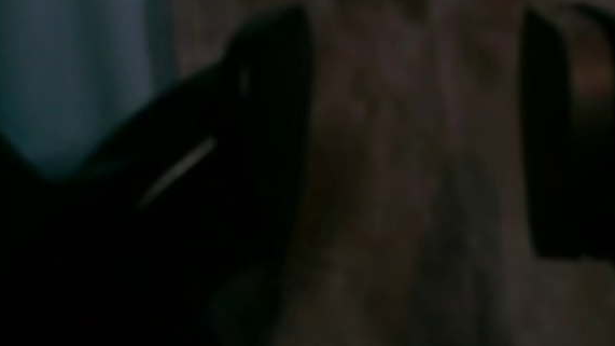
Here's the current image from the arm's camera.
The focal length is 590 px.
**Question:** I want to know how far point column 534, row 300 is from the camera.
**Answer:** 14.9 cm.

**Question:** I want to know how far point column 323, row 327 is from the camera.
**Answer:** 16.6 cm.

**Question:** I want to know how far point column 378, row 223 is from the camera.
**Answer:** 15.9 cm.

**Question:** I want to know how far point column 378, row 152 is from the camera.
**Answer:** 15.8 cm.

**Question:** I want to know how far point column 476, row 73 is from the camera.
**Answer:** 14.9 cm.

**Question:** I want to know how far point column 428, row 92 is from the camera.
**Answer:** 15.3 cm.

